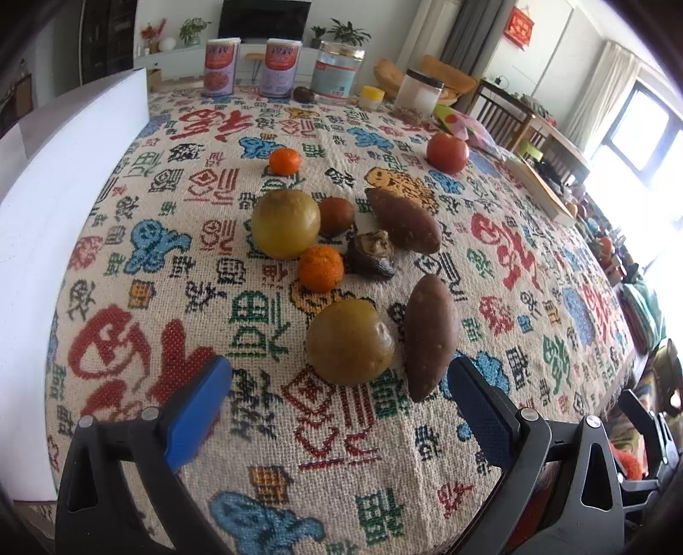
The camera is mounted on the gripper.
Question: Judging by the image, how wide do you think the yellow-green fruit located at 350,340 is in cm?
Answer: 4.4 cm or so.

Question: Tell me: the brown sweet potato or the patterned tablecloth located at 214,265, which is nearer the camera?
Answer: The brown sweet potato is in front.

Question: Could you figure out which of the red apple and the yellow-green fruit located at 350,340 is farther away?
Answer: The red apple lies farther out.

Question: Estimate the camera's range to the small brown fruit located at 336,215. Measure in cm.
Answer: Around 20.5 cm.

